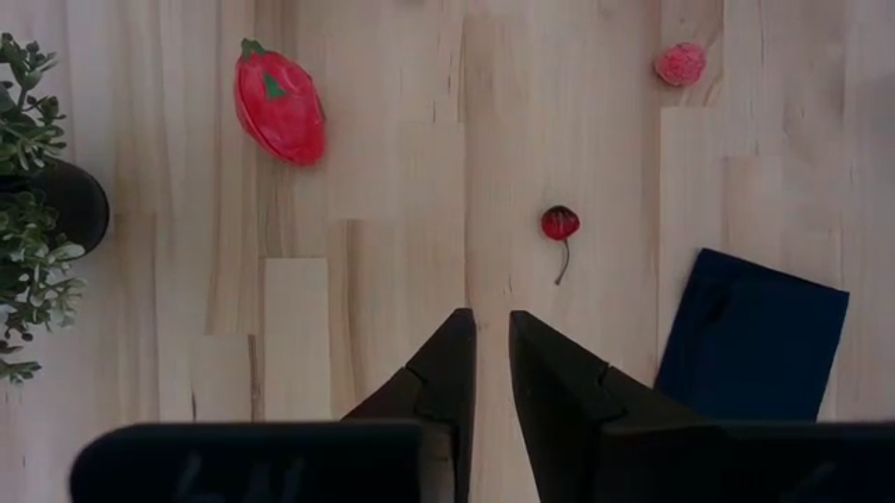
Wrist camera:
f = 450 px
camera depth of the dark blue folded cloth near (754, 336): 0.314 m
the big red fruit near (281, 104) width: 0.047 m
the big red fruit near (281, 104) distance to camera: 0.257 m
